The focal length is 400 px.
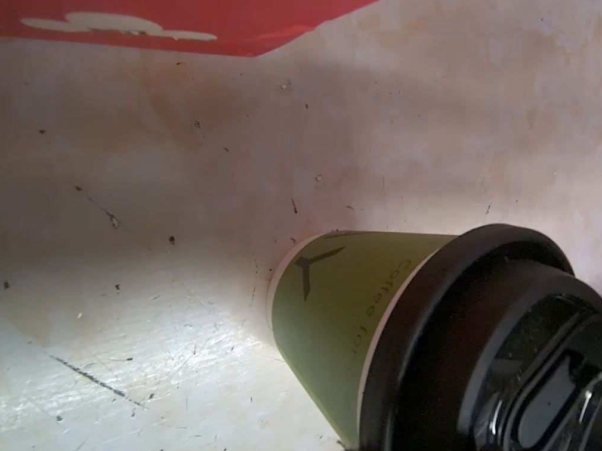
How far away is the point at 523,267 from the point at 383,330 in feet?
0.129

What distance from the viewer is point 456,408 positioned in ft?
0.257

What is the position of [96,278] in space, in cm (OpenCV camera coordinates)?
(-6.8, 1.8, 16.5)

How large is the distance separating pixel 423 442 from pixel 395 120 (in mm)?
161

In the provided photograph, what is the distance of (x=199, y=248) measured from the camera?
17.8cm

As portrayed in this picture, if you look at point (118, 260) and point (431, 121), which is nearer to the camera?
point (118, 260)

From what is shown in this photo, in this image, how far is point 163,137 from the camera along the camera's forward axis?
0.169 metres

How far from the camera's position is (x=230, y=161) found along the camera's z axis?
179 millimetres

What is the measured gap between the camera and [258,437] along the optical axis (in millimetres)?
196

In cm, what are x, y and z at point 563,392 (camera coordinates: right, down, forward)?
(6.9, 4.2, 9.1)

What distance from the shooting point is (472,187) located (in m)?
0.238

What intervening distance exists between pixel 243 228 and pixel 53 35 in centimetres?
8.1

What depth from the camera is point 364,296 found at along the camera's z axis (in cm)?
11.2

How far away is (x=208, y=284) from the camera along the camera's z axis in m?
0.180

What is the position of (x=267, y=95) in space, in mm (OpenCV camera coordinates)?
(-11, -51, 182)

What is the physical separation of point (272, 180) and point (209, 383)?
8.5cm

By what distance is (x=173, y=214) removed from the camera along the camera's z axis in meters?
0.173

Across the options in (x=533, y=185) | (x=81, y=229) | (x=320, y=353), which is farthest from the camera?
(x=533, y=185)

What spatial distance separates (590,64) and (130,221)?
33.5 cm

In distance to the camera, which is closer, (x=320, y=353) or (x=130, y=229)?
(x=320, y=353)

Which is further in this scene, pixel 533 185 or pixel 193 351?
pixel 533 185

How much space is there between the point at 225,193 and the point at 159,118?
0.033 metres

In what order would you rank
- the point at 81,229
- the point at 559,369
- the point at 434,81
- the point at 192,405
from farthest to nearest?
the point at 434,81 → the point at 192,405 → the point at 81,229 → the point at 559,369
